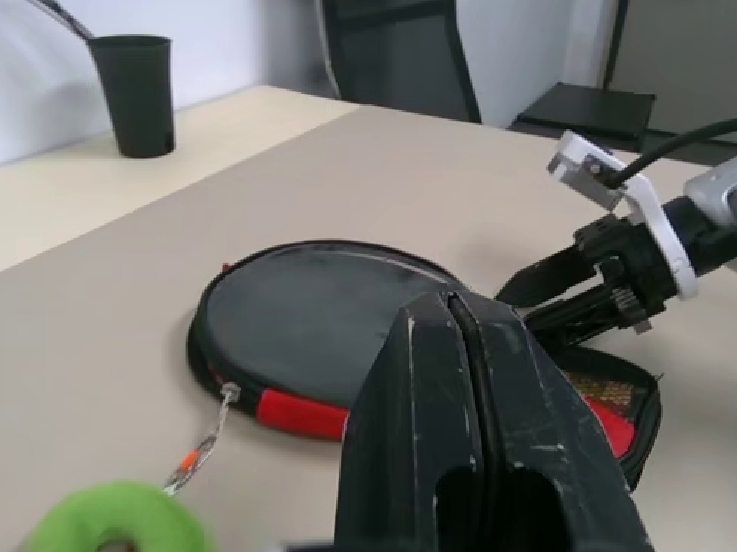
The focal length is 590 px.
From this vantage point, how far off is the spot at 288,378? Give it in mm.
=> 327 mm
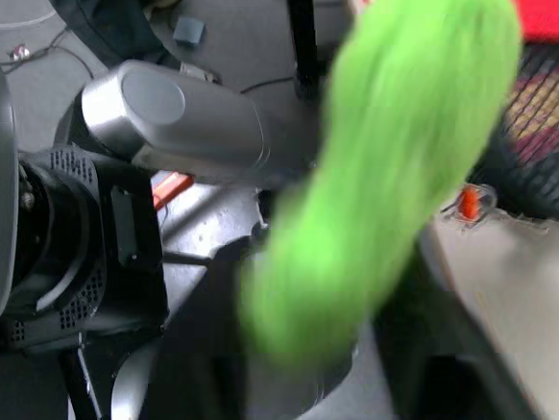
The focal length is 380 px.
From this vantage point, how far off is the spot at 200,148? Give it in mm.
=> 334 mm
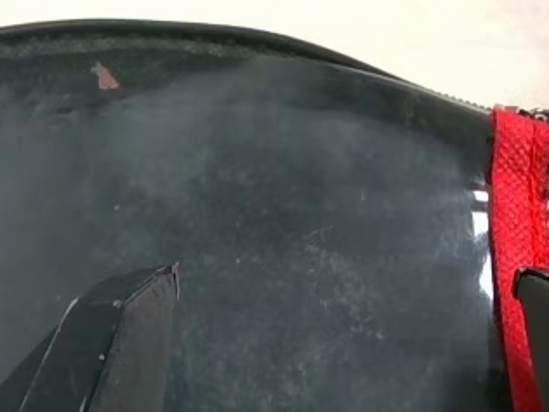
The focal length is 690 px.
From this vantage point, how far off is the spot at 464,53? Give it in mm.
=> 196 mm
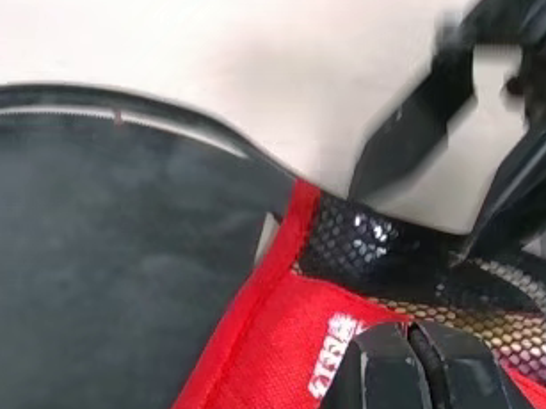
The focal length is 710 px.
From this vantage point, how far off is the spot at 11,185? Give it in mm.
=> 285 mm
